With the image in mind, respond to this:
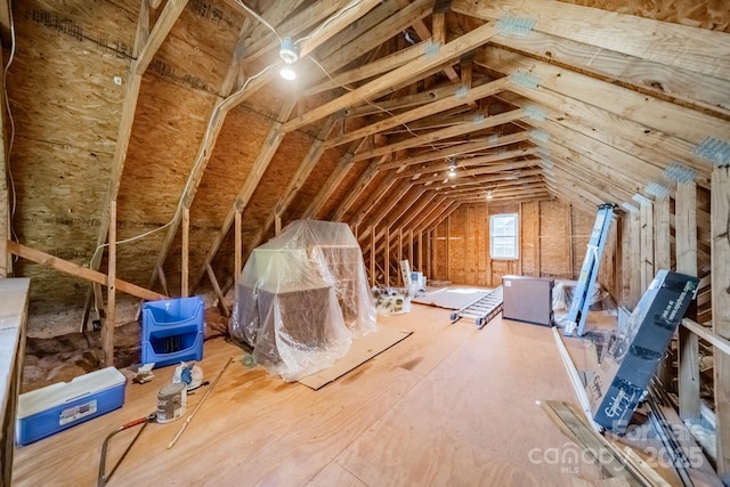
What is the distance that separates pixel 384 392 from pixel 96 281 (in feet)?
9.50

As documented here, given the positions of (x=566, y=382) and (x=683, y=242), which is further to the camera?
(x=566, y=382)

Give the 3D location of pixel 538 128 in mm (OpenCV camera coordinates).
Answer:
(1808, -1198, 2775)

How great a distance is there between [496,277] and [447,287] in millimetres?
1470

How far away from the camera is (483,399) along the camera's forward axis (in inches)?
84.7

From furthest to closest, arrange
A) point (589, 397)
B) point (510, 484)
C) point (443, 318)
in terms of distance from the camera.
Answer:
1. point (443, 318)
2. point (589, 397)
3. point (510, 484)

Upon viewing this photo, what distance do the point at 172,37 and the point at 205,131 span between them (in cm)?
73

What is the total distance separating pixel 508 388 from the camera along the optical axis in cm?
232

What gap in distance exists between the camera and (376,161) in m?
4.39

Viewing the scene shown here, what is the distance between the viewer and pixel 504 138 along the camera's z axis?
3221mm

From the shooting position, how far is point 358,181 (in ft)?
15.1

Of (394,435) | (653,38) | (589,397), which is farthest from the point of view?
(589,397)

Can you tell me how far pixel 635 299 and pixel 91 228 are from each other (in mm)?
5631

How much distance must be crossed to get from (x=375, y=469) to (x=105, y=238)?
3.26 metres

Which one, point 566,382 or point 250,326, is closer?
point 566,382

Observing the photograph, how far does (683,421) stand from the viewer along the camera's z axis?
181cm

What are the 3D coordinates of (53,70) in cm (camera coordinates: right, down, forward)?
(-207, -115, 177)

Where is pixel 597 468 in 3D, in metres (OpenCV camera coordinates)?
(1.32, 1.28, 1.52)

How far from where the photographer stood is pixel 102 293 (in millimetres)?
2980

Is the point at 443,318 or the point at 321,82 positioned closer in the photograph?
the point at 321,82

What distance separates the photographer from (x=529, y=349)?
3172 millimetres

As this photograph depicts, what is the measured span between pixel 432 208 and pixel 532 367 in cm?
496

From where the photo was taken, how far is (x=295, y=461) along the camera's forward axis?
5.08 ft
